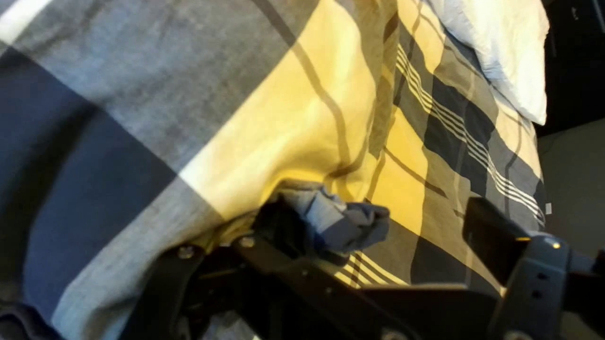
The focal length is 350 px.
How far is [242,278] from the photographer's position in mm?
111

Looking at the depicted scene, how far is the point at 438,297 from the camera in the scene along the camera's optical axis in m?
0.092

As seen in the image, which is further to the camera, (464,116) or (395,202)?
(464,116)

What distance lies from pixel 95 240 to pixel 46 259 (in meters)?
0.016

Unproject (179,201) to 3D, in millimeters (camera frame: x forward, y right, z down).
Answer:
(108, -39, 10)

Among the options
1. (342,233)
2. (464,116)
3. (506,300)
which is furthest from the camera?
(464,116)

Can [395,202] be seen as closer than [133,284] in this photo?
No

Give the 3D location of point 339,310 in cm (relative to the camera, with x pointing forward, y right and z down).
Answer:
(7.8, 0.8, 3.1)

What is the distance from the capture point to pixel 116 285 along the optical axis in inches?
4.09

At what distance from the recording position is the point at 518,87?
0.698 metres

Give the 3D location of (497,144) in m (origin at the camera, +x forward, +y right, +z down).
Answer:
(0.636, 0.353, -0.050)

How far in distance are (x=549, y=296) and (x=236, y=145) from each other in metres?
0.097

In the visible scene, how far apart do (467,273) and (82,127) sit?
45.0 centimetres

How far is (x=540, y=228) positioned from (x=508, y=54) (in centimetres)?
33.5

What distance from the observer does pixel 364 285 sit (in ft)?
1.075

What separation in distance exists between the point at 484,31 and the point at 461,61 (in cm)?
6.7

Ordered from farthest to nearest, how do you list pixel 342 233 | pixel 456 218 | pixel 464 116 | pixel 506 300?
1. pixel 464 116
2. pixel 456 218
3. pixel 342 233
4. pixel 506 300

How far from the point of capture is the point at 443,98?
0.556 m

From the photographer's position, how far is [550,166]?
6.769ft

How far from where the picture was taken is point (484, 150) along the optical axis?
23.29 inches

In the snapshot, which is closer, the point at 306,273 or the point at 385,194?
the point at 306,273

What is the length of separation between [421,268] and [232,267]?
325 mm

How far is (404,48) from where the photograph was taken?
52.0 centimetres
